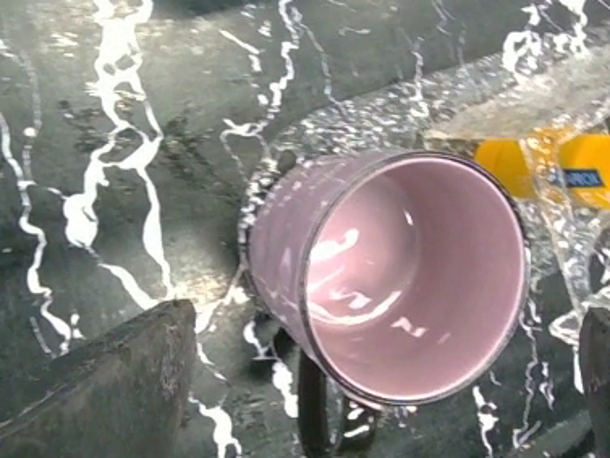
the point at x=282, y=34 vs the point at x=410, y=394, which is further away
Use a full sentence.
For the point at x=282, y=34 versus the point at x=410, y=394, the deeper object is the point at x=282, y=34.
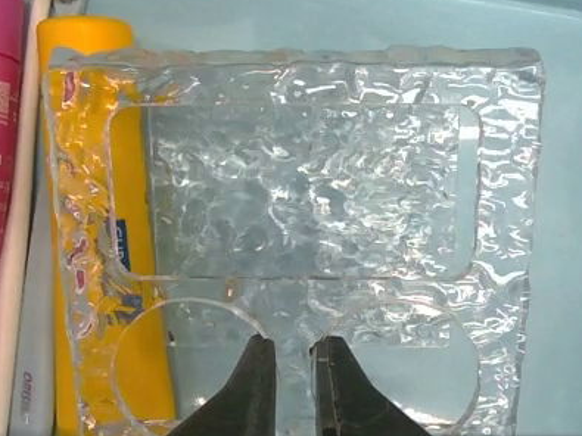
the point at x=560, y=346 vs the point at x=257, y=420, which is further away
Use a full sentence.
For the point at x=560, y=346 versus the point at x=257, y=420, the deeper object is the point at x=560, y=346.
